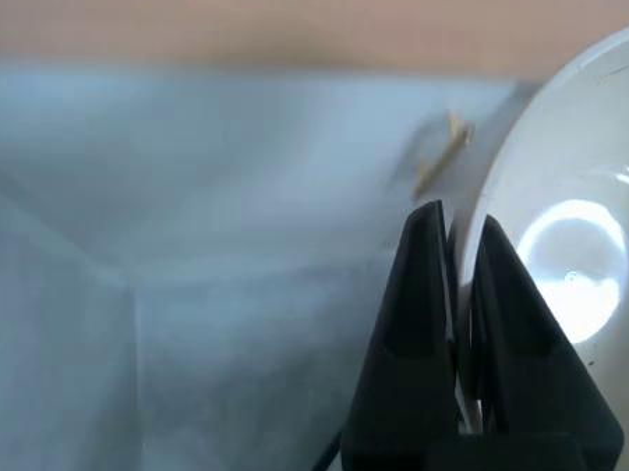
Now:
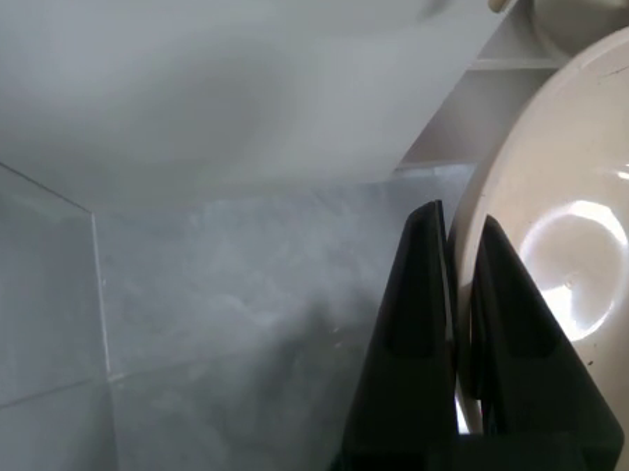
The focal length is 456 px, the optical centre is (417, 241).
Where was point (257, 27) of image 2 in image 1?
[282, 202]
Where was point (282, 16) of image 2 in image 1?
[297, 198]
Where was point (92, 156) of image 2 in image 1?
[157, 256]
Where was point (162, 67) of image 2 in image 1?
[222, 219]
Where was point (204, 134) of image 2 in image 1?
[236, 243]
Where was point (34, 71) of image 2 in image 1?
[149, 225]
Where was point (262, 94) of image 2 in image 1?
[280, 224]
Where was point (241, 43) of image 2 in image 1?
[272, 208]
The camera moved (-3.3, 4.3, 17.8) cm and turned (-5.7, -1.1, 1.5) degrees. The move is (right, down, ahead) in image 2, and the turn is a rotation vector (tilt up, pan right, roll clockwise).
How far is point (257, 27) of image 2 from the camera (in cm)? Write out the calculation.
Match in image 1: (282, 202)
Lens distortion: small
With the camera's turn undone = (282, 202) rotated by (5.7, 1.1, -1.5) degrees = (288, 160)
Parallax in y = 160 − 27 = 133 px
Pixels from centre = 160 − 241 = -81 px
Depth = (focal length × move down − pixels from centre × move ahead) ÷ parallax = (456 × 4.3 − (-81) × 17.8) ÷ 133 = (1960.8 − (-1441.8)) ÷ 133 = 3402.6 ÷ 133 = 25.6 cm
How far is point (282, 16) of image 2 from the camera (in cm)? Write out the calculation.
Match in image 1: (297, 198)
Lens distortion: small
With the camera's turn undone = (297, 198) rotated by (5.7, 1.1, -1.5) degrees = (303, 155)
Parallax in y = 155 − 16 = 139 px
Pixels from centre = 155 − 241 = -86 px
Depth = (focal length × move down − pixels from centre × move ahead) ÷ parallax = (456 × 4.3 − (-86) × 17.8) ÷ 139 = (1960.8 − (-1530.8)) ÷ 139 = 3491.6 ÷ 139 = 25.1 cm
